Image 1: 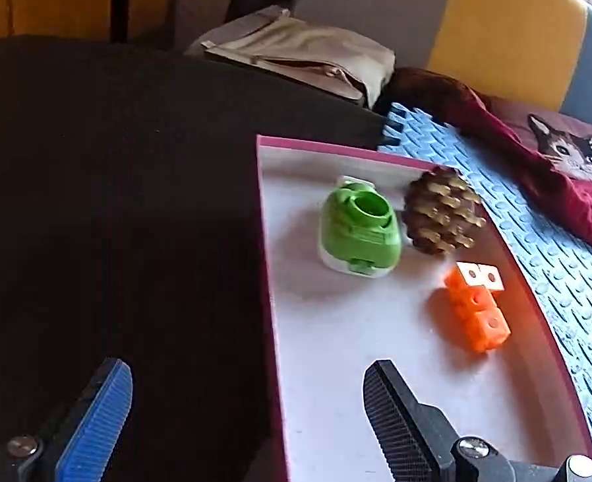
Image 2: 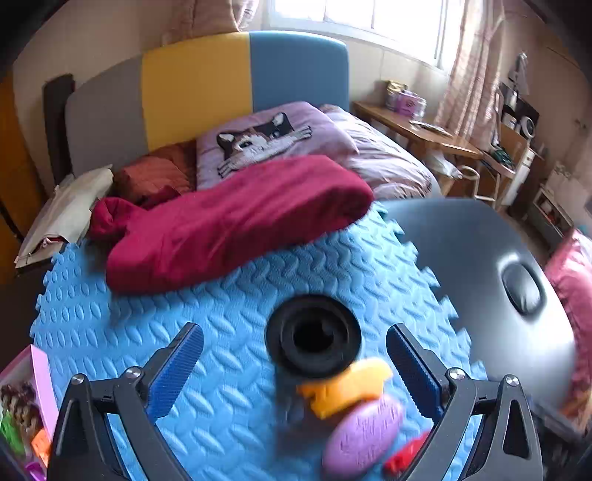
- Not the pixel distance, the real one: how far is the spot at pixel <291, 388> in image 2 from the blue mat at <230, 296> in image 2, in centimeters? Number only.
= 10.6
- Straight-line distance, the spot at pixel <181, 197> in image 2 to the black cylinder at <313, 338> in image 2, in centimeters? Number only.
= 28.6
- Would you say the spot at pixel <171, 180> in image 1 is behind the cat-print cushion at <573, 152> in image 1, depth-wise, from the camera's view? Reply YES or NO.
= NO.
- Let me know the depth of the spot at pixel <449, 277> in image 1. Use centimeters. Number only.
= 26.7
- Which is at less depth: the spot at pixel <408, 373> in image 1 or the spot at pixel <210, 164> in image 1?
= spot at pixel <408, 373> in image 1
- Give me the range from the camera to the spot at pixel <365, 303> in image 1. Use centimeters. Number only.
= 24.7
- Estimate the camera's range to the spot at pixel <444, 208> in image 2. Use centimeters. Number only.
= 39.3
